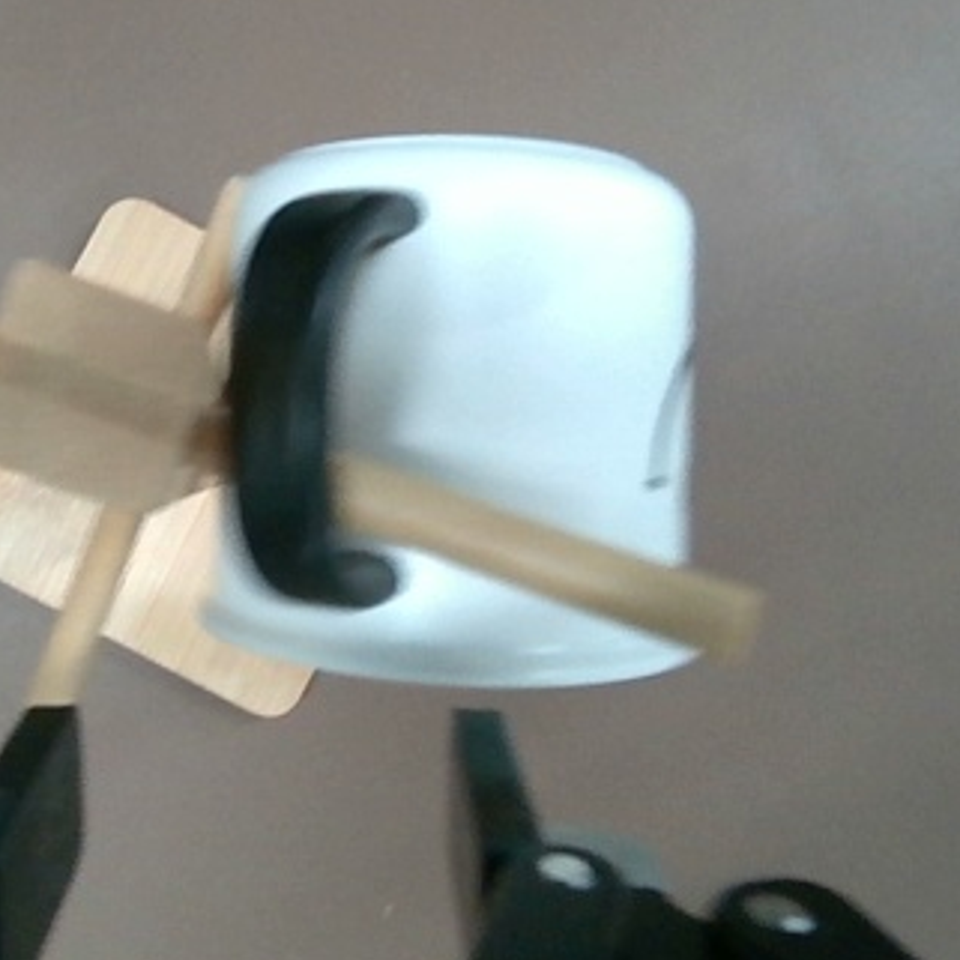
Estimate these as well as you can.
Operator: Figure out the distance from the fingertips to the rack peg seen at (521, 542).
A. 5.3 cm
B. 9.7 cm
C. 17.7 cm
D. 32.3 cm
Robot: A. 5.3 cm
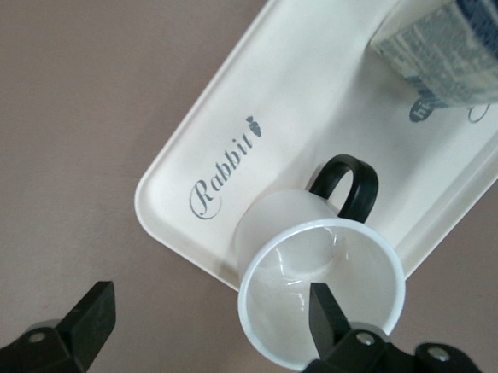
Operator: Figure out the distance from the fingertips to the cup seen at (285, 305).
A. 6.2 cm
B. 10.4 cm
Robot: B. 10.4 cm
